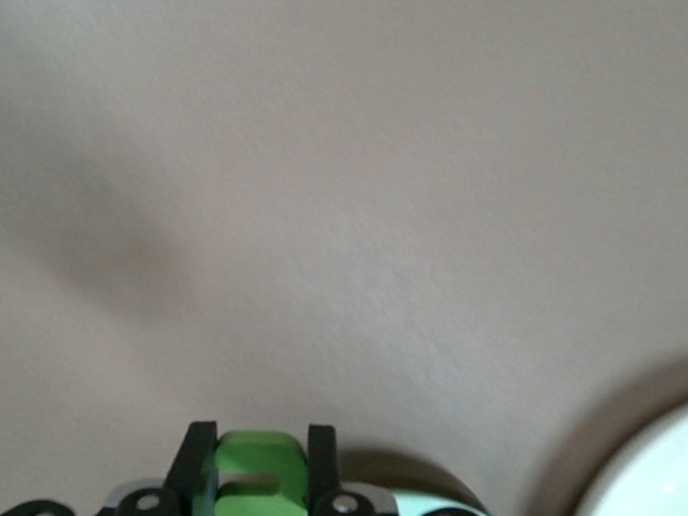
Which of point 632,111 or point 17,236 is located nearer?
point 17,236

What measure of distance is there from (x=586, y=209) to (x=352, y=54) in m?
0.133

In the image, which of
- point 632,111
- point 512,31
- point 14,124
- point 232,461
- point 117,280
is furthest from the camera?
point 632,111

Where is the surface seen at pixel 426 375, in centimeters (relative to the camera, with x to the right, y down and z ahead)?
(3.8, 5.5, 27.9)

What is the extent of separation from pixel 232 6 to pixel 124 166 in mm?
74

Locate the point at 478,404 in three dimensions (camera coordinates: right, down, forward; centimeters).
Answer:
(6.4, 7.0, 29.0)

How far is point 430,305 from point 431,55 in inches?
4.27

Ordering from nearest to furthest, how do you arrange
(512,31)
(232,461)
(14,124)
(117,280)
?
(232,461) < (14,124) < (117,280) < (512,31)

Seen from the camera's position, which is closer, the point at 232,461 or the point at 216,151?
the point at 232,461

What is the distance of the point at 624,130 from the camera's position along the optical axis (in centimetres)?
28.1

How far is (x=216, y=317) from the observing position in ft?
0.806

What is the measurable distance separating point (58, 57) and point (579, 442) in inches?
11.80

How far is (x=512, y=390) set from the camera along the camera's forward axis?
29.4cm

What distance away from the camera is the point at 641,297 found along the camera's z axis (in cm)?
30.4

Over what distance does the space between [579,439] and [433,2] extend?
0.225m

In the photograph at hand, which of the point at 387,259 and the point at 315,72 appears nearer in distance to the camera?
the point at 315,72

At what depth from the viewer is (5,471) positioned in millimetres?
234

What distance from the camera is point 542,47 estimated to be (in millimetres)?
262

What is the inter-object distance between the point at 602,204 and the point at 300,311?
0.496ft

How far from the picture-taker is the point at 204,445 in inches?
5.75

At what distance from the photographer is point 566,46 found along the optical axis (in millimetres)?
265

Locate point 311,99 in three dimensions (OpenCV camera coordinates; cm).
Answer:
(-1.4, -6.4, 23.8)

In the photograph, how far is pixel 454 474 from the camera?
295 mm
